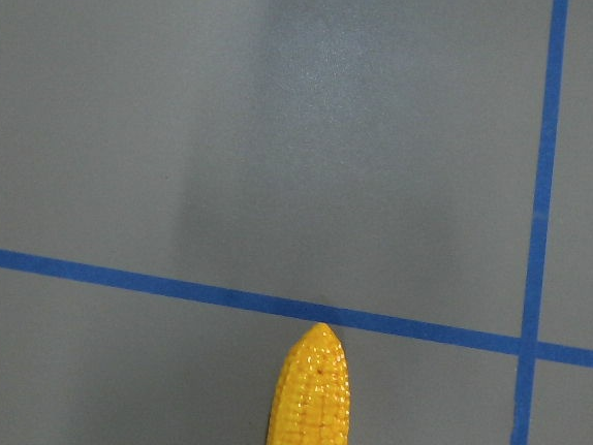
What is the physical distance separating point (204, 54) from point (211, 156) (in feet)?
0.210

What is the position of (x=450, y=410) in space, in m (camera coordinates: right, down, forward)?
(0.087, 0.107, 0.272)

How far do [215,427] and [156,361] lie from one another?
0.161 ft

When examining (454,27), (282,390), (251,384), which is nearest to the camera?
(282,390)

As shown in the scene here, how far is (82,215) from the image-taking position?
0.276 meters

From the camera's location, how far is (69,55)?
0.938ft

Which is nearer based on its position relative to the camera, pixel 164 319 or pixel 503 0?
pixel 164 319

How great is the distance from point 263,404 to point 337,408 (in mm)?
50

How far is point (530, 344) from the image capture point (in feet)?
0.909

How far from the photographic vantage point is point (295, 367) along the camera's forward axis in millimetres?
243

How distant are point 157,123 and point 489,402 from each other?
0.251 m

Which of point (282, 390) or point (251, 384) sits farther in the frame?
point (251, 384)

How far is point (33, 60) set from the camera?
28.5 centimetres

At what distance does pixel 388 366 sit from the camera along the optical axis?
273 mm

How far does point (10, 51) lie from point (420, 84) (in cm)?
25.0

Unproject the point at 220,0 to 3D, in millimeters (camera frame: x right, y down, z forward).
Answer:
(-47, -138, 293)

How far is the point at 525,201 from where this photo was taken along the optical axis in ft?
0.937

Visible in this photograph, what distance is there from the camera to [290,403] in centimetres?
23.6

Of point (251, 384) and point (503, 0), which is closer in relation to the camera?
point (251, 384)

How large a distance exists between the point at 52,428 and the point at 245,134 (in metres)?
0.197

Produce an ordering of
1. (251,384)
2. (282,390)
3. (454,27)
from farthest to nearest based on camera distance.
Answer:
1. (454,27)
2. (251,384)
3. (282,390)

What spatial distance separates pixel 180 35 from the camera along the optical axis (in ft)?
0.950

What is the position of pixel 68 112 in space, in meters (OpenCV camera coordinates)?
(-0.135, -0.066, 0.282)
